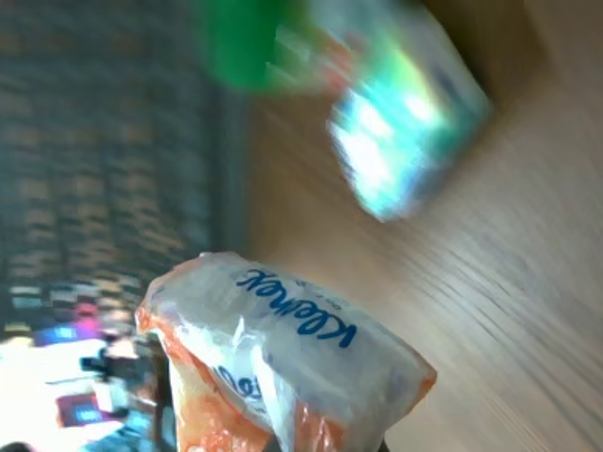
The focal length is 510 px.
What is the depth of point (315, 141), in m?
0.35
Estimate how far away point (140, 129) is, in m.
0.44
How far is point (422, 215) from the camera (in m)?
0.25
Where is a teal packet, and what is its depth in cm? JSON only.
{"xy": [413, 107], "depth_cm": 19.7}
